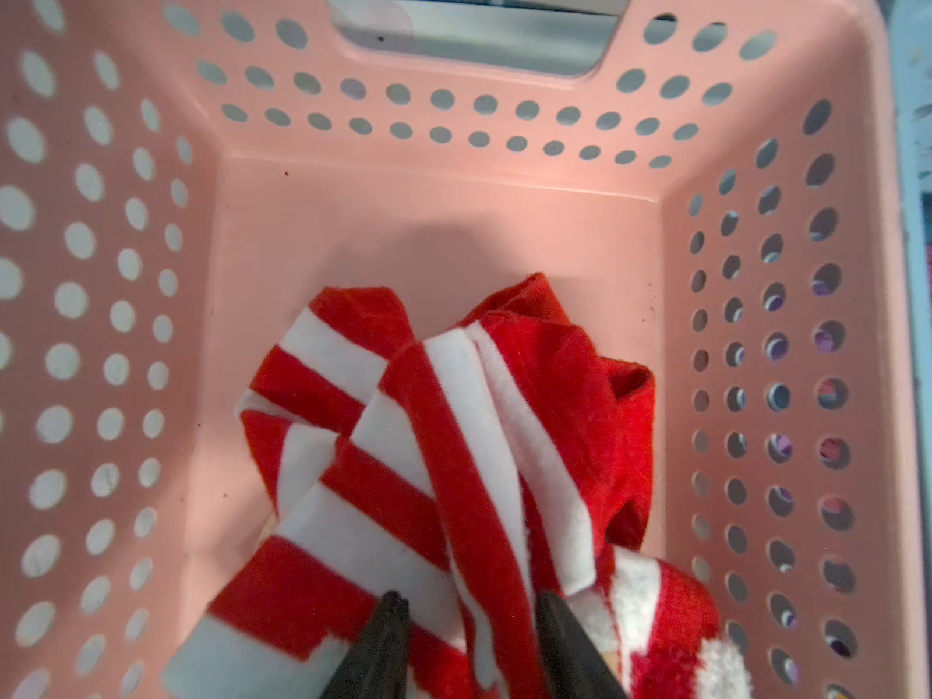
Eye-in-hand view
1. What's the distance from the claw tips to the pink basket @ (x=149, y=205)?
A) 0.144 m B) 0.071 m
A
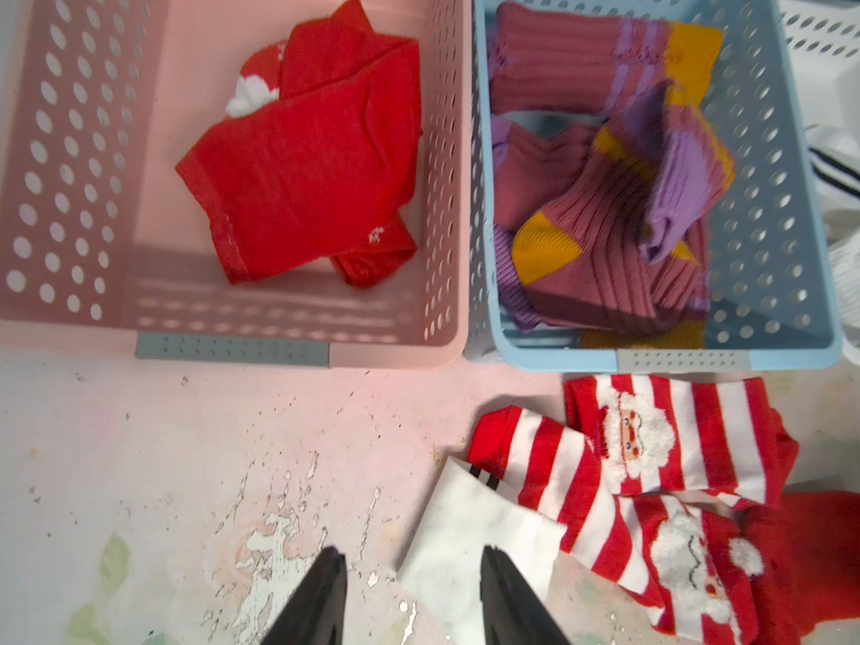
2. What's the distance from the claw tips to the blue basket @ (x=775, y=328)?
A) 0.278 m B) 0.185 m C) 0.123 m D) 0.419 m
A
